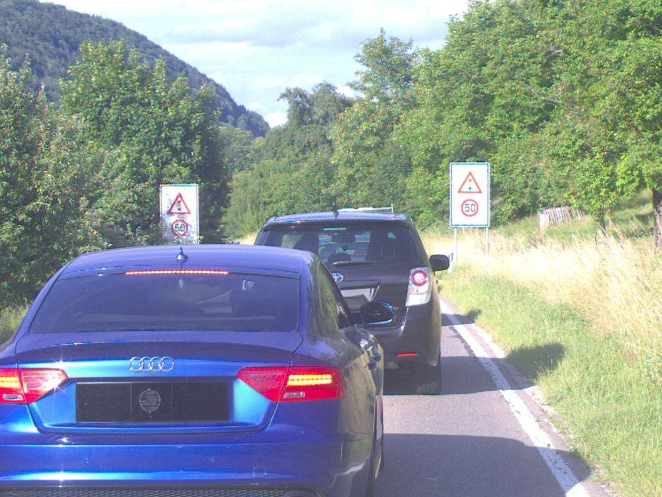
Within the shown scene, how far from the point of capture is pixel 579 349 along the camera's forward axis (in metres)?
20.2

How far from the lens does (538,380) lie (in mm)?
19338

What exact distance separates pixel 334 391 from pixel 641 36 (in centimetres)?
2831

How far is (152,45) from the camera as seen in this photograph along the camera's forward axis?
7271 centimetres

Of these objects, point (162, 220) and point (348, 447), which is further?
point (162, 220)

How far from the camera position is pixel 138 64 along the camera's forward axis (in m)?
72.0

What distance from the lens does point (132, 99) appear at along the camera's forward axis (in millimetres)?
70902

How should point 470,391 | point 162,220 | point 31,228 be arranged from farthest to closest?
point 162,220 > point 31,228 > point 470,391

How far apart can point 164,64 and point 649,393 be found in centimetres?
5779

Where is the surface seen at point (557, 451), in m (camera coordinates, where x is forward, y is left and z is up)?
(13.17, -1.50, -1.34)

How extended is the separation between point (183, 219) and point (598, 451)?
2110 inches

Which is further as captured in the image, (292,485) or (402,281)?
(402,281)

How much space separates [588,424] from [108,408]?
713cm

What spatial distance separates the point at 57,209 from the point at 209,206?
2306cm

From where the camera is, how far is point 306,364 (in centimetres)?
823

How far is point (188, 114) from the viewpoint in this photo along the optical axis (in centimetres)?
7108

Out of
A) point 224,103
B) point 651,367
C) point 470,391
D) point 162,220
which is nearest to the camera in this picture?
point 651,367

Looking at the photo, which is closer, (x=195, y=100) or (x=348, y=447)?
(x=348, y=447)

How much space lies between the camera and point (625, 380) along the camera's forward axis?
17.1 m

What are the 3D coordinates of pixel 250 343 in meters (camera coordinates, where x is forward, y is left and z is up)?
(8.23, 0.33, -0.39)

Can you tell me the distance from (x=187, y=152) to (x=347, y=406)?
62995mm

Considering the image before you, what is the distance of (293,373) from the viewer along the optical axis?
820cm

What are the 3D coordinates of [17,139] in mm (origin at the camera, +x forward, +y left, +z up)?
(40861, 6400, 2216)
